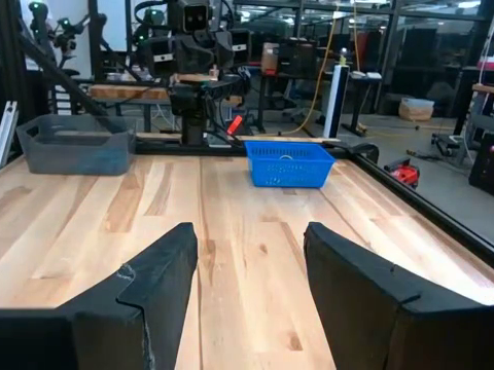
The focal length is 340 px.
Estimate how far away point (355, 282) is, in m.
0.075
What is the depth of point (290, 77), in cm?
358.0
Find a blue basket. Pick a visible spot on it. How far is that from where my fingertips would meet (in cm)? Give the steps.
Where the fingertips would meet: pixel (256, 239), depth ≈ 10.9 cm
Blue basket: pixel (288, 164), depth ≈ 58.1 cm
Forward = object depth - fingertip depth = 58.1 - 10.9 = 47.2 cm
Right of the fingertips ≈ 10.2 cm
Down from the fingertips ≈ -4.9 cm
Straight-line distance = sqrt(forward^2 + right^2 + down^2) = sqrt(47.2^2 + 10.2^2 + (-4.9)^2) = 48.5 cm
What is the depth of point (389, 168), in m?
1.996
